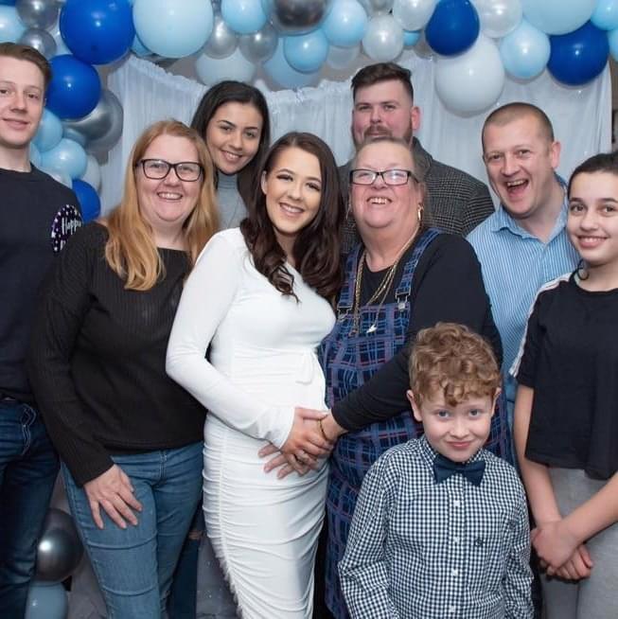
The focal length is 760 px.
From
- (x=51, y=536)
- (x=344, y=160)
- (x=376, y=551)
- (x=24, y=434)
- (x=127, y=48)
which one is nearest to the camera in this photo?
(x=376, y=551)

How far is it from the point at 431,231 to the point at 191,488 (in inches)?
36.8

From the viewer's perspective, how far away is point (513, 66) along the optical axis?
10.8 ft

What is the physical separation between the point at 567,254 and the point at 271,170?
0.94 m

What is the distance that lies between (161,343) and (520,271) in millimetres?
1122

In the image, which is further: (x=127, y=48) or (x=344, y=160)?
(x=344, y=160)

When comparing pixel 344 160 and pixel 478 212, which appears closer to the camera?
pixel 478 212

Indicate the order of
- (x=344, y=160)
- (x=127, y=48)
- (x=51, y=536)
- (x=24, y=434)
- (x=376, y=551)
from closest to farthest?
(x=376, y=551)
(x=24, y=434)
(x=51, y=536)
(x=127, y=48)
(x=344, y=160)

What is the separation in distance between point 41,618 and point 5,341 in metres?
1.18

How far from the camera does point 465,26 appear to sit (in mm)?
3139

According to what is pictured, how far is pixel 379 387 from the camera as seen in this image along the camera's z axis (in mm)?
1801

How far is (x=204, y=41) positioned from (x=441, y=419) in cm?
212

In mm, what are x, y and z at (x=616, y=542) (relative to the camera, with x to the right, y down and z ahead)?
(709, 537, 1742)

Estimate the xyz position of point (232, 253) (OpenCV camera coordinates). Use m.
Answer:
(-0.20, -0.14, 1.92)

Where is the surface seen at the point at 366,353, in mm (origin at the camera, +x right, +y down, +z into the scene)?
(145, 111, 1899)

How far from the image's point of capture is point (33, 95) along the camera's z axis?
2.20m

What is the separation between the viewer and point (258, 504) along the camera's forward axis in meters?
1.88

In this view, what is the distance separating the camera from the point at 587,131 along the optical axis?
3572 mm

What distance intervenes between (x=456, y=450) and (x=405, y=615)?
1.27 ft

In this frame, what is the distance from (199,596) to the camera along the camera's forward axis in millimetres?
2701

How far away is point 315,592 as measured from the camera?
8.29 ft

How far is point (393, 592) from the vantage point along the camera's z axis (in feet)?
5.57

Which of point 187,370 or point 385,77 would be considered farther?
point 385,77
